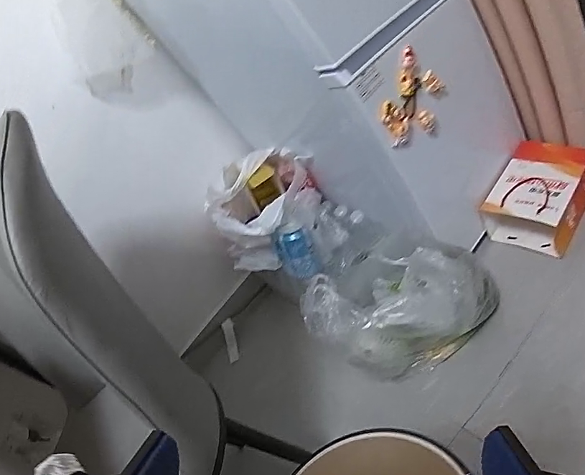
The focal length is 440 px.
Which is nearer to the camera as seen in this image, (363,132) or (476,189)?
(363,132)

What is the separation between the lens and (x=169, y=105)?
3.676 feet

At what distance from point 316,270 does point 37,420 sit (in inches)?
37.64

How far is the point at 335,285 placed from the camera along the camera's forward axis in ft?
2.911

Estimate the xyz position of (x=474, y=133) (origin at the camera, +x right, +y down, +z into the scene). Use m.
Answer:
(0.400, -0.246, 0.918)

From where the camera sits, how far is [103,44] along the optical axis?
3.147ft

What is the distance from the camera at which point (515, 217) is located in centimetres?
90.1

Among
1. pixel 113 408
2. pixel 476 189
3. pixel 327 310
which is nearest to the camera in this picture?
pixel 113 408

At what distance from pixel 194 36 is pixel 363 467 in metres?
0.893

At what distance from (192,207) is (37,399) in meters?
0.734

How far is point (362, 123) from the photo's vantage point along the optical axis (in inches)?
30.62

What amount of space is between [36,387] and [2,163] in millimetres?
948

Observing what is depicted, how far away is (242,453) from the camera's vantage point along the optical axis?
0.999 metres

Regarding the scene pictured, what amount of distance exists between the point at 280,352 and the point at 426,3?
0.939 m

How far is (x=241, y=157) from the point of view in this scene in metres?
1.262

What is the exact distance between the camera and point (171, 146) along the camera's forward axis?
3.787 ft

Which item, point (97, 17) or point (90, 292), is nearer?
point (90, 292)

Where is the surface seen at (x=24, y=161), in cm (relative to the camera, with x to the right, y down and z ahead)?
(-30.4, -9.8, 43.1)

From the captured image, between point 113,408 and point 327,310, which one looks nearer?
point 113,408

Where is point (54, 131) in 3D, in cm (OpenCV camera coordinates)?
(-59.7, -28.6, 97.5)

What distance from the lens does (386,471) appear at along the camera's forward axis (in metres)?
0.449

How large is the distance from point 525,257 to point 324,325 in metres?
0.497

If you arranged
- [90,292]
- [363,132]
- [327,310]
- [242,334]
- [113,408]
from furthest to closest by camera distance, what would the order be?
[242,334] → [327,310] → [363,132] → [113,408] → [90,292]
